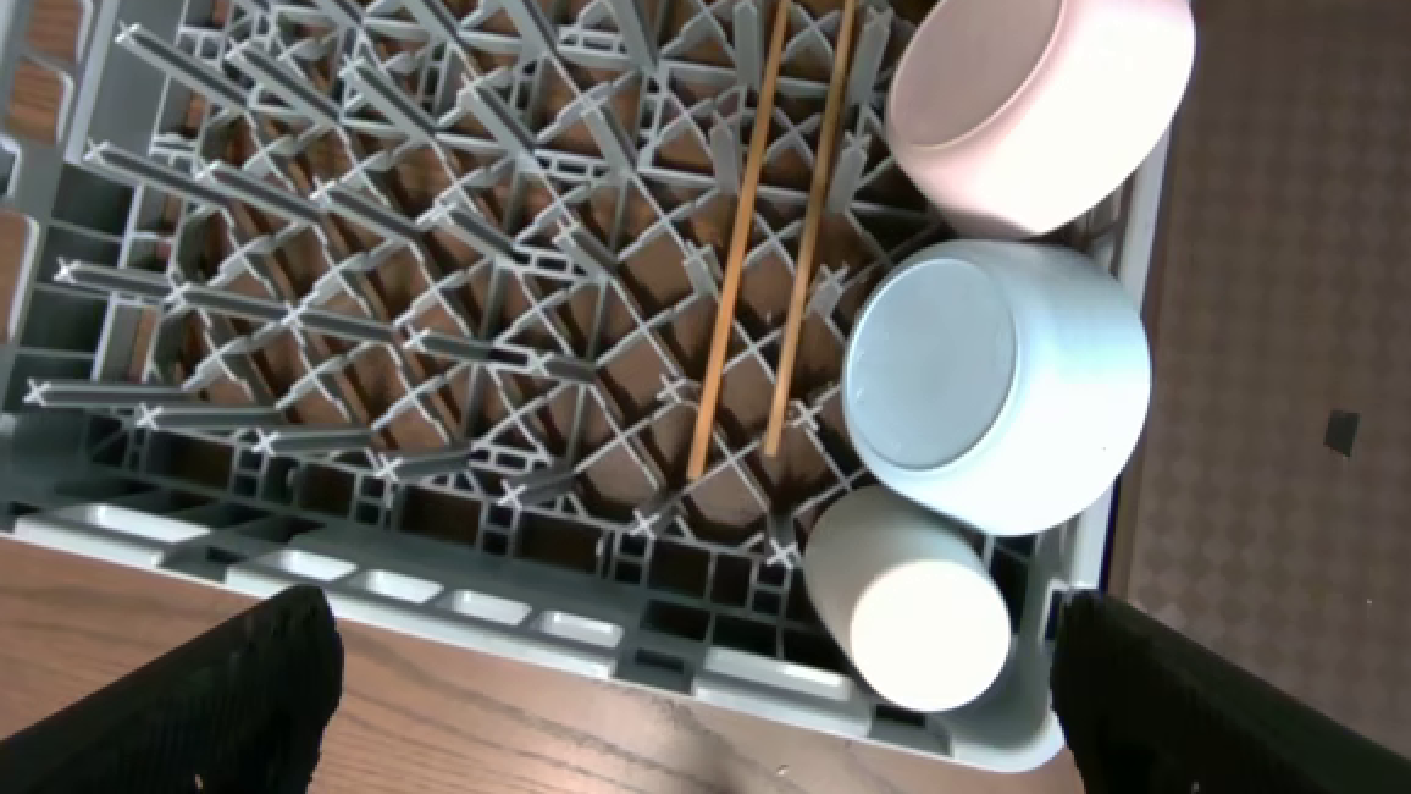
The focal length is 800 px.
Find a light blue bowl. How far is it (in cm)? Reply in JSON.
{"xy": [999, 384], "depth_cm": 27.0}
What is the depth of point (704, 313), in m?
0.393
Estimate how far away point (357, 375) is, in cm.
41.1
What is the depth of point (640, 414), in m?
0.396
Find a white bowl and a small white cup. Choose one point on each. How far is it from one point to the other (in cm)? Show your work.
White bowl: at (1041, 81), depth: about 27.2 cm
Small white cup: at (911, 611), depth: about 28.1 cm
Offset in the image plane: about 19.0 cm
Depth offset = 28.1 - 27.2 = 0.9 cm
Straight-line distance = sqrt(offset in the image plane^2 + depth offset^2) = sqrt(19.0^2 + 0.9^2) = 19.0 cm
